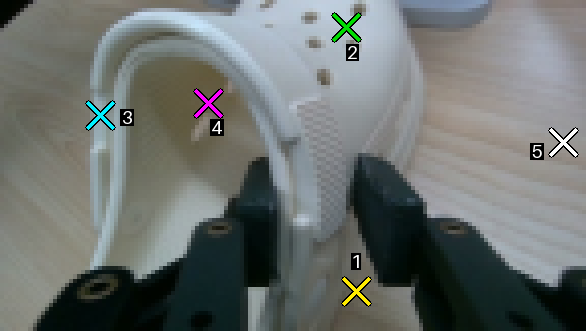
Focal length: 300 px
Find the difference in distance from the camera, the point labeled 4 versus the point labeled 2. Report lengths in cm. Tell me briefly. By about 4.0 cm.
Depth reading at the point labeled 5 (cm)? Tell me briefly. The depth is 14.1 cm.
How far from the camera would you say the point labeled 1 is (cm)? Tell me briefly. Roughly 13.5 cm.
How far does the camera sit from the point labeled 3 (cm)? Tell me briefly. Close to 10.1 cm.
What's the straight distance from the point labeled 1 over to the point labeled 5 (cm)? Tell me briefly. I'd say 12.0 cm.
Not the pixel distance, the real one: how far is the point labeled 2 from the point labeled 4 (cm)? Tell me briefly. About 8.1 cm apart.
